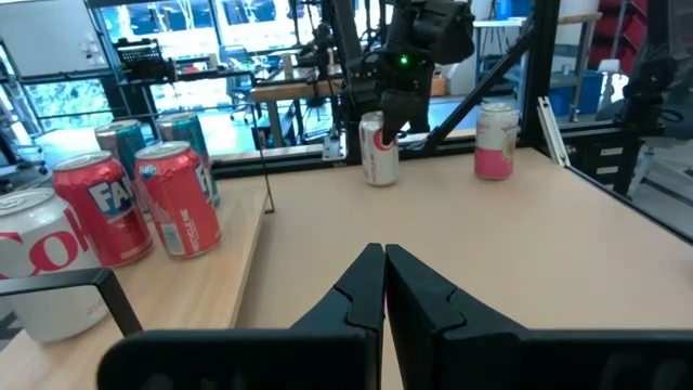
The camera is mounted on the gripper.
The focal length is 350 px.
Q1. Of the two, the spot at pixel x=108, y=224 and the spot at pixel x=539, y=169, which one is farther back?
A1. The spot at pixel x=539, y=169

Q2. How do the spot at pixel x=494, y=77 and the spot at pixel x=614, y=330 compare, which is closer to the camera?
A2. The spot at pixel x=614, y=330

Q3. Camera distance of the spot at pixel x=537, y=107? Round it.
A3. ~27 inches

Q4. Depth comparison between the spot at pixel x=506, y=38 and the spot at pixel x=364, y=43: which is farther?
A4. The spot at pixel x=506, y=38

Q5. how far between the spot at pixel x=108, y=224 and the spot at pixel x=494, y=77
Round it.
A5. ~26 inches

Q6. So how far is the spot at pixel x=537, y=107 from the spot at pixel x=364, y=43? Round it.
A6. ~14 inches

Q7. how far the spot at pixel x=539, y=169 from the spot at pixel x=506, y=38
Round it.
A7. ~118 inches

